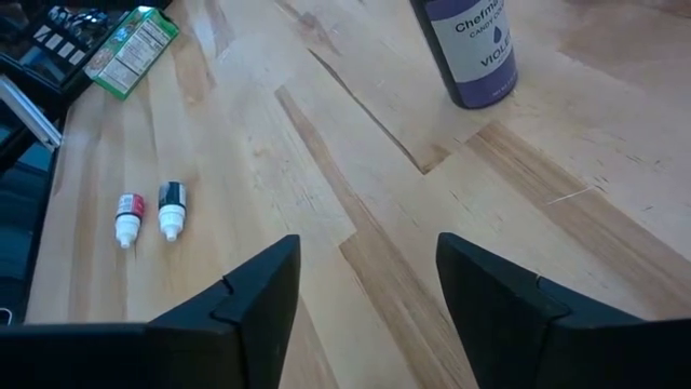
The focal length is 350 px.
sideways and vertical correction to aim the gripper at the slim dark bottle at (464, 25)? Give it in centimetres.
3.7 centimetres right, 6.9 centimetres up

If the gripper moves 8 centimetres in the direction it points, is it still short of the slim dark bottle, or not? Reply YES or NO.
NO

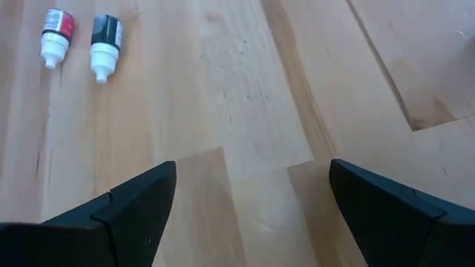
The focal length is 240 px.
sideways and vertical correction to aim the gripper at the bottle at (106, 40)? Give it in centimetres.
10.0 centimetres left, 5.7 centimetres up

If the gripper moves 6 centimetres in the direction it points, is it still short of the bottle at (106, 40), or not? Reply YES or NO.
YES

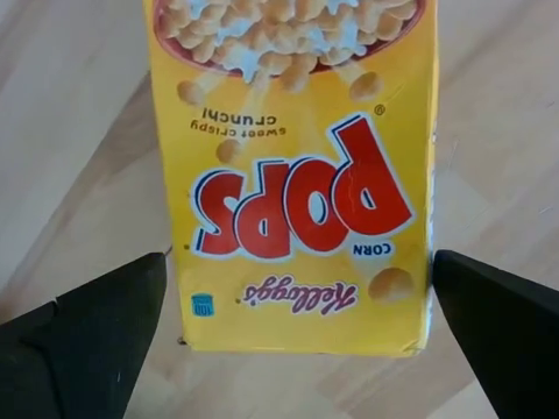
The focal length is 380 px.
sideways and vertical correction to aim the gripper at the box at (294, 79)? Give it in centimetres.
0.5 centimetres left, 5.2 centimetres up

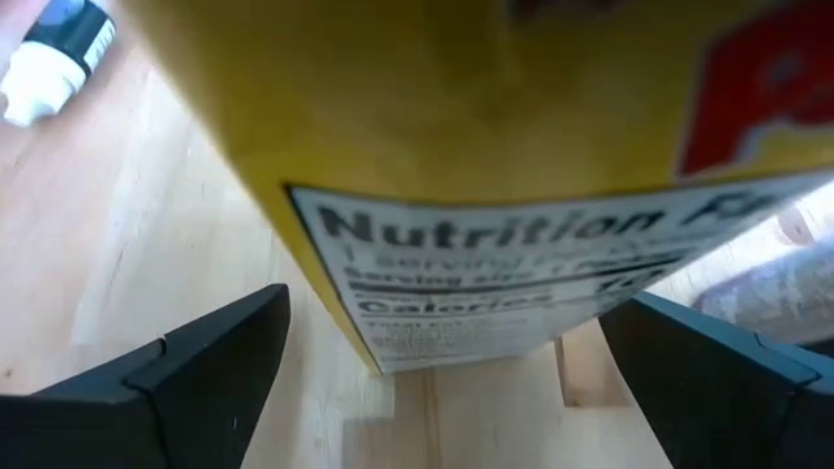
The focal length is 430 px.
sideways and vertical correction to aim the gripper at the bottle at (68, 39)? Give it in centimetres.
12.4 centimetres left, 6.7 centimetres up

